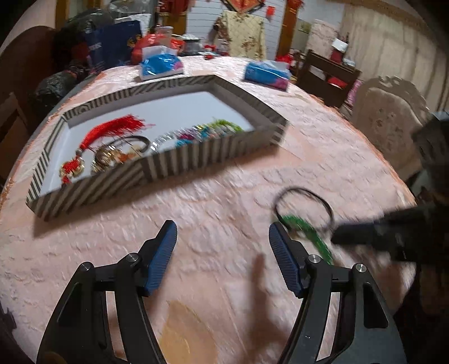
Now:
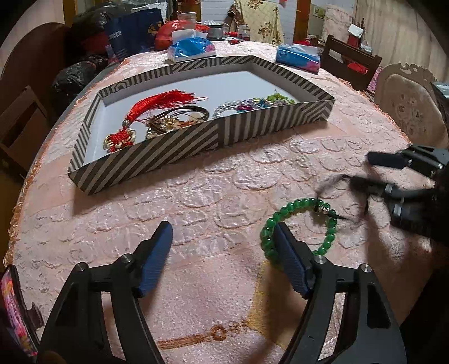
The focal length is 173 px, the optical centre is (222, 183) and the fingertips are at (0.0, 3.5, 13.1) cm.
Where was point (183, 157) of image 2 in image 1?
[116, 192]
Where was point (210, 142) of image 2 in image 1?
[138, 179]
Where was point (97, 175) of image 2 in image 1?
[47, 206]
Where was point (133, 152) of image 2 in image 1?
[71, 190]
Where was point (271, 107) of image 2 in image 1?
[209, 139]
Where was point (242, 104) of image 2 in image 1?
[184, 132]
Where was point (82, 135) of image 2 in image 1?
[41, 163]
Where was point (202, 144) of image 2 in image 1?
[131, 181]
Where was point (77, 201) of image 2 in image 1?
[36, 225]
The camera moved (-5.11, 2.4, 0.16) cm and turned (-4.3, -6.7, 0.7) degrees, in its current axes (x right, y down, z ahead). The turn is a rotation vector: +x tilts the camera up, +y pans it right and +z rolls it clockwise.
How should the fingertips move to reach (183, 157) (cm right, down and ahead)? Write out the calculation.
In image 1: (116, 192)
Lens distortion: too large to triangulate
Depth ≈ 16.0 cm
Right of the camera = (x - centre x) * depth / focal length = (183 - 222) * 16.0 / 173 = -3.6 cm
Down from the camera = (y - centre y) * depth / focal length = (157 - 183) * 16.0 / 173 = -2.4 cm
From the fingertips = (right, down, depth) - fingertips = (-3.6, -2.4, 16.0) - (0.0, 3.5, 13.1) = (-3.6, -5.9, 2.9) cm
Is that point where the fingertips would close? no
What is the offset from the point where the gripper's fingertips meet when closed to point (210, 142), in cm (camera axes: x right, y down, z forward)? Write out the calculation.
In image 1: (138, 179)
Lens distortion: too large to triangulate
Depth ≈ 15.9 cm
Right of the camera = (x - centre x) * depth / focal length = (210 - 222) * 15.9 / 173 = -1.1 cm
Down from the camera = (y - centre y) * depth / focal length = (142 - 183) * 15.9 / 173 = -3.8 cm
From the fingertips = (right, down, depth) - fingertips = (-1.1, -3.8, 15.9) - (0.0, 3.5, 13.1) = (-1.1, -7.3, 2.8) cm
Is that point where the fingertips would close? no
